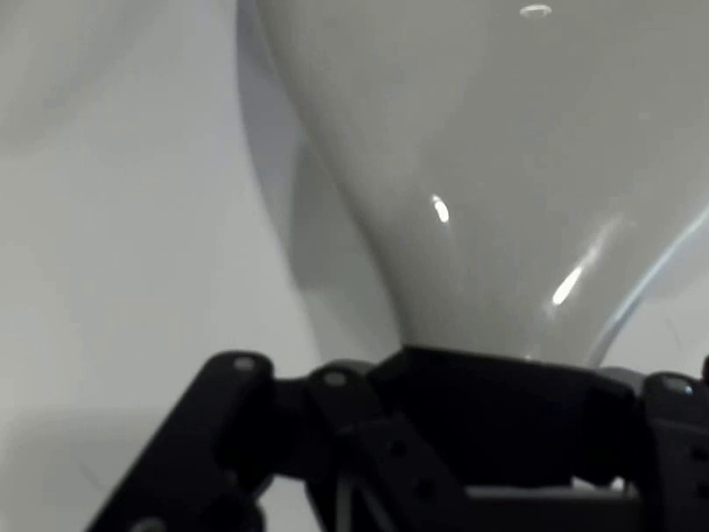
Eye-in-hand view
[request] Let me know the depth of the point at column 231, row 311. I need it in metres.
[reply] ~0.201 m
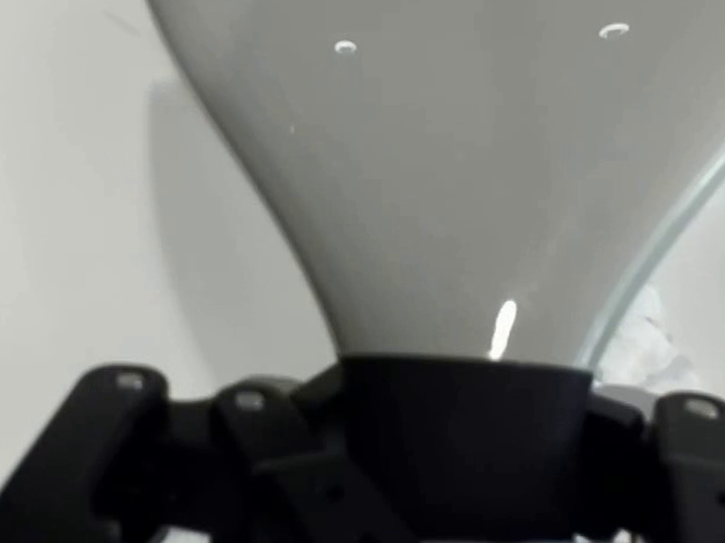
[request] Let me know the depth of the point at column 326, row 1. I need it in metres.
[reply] ~0.149 m
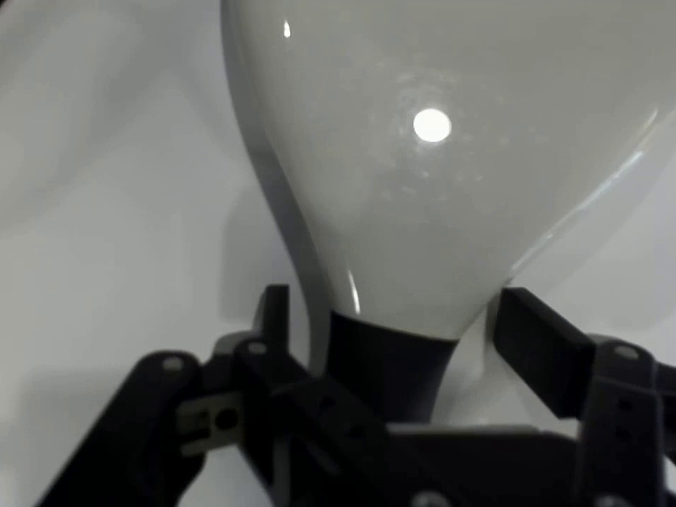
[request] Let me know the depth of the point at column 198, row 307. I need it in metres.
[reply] ~0.170 m
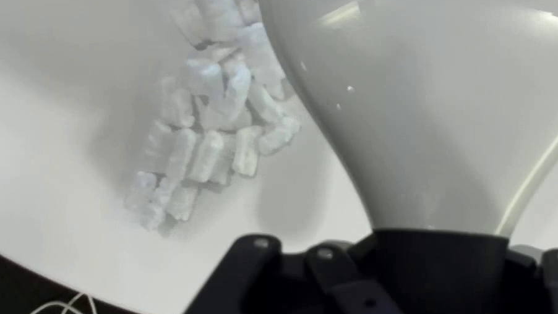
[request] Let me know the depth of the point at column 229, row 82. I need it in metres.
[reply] ~0.264 m
